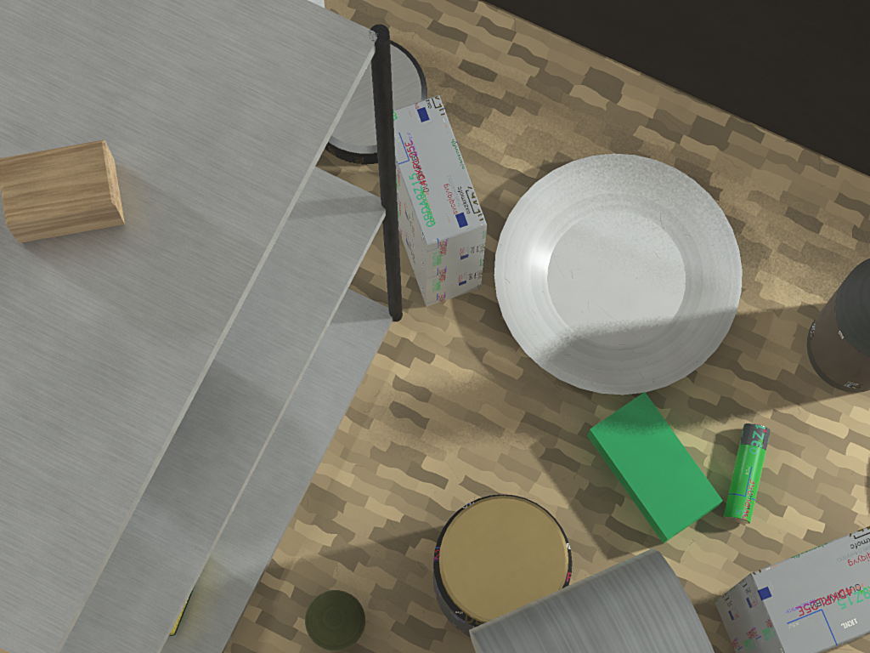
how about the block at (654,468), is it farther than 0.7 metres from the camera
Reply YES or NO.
YES

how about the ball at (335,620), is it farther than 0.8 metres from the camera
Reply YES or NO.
YES

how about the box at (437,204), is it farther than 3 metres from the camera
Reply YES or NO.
NO

